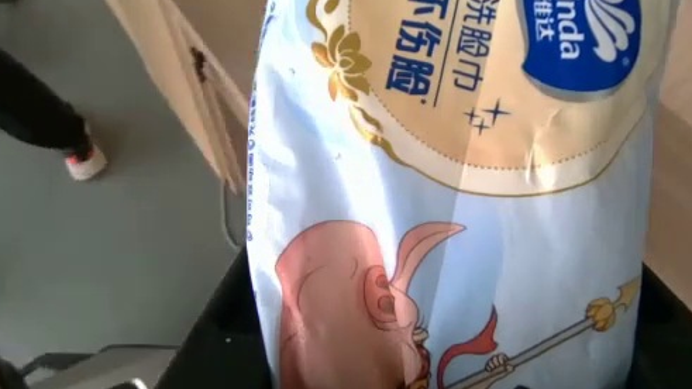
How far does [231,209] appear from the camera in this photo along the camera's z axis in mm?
1261

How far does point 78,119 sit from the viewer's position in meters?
1.390

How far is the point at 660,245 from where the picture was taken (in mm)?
511

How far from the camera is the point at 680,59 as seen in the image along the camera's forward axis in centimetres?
49.0

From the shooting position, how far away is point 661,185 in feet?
1.795

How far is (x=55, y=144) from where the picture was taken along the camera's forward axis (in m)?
1.357
